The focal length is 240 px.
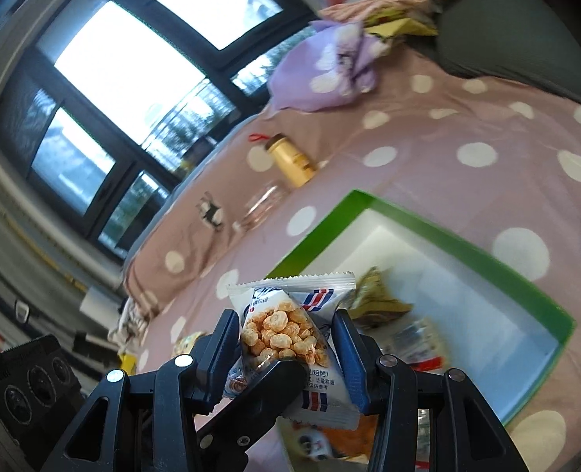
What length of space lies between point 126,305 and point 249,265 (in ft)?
2.018

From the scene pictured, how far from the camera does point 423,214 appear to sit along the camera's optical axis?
276 mm

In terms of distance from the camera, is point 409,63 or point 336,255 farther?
point 409,63

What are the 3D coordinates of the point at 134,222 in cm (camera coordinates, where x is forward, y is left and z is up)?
(124.8, 94.9, 9.6)

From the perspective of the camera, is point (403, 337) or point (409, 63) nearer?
point (403, 337)

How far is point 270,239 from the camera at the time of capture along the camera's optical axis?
492 millimetres

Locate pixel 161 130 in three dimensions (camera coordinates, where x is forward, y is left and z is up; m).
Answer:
(1.099, 0.699, 0.595)

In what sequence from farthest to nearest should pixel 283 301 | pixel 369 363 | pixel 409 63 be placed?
1. pixel 409 63
2. pixel 283 301
3. pixel 369 363

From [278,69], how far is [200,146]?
82.1cm

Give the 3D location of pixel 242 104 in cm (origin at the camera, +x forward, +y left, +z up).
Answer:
(108.5, 24.1, 67.6)

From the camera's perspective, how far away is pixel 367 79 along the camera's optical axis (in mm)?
465

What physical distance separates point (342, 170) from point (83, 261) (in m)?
1.496

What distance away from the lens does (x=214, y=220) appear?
639 millimetres

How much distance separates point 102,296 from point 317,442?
4.471ft

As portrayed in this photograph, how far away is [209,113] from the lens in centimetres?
115.0

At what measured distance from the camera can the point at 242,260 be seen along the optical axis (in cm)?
51.5

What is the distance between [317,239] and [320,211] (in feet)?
0.493

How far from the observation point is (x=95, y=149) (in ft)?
3.133

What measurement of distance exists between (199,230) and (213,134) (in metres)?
0.810

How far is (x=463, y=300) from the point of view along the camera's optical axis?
0.568ft

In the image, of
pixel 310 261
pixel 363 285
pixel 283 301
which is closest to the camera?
pixel 283 301

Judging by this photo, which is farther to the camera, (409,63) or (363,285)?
(409,63)

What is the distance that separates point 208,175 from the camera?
0.616 meters
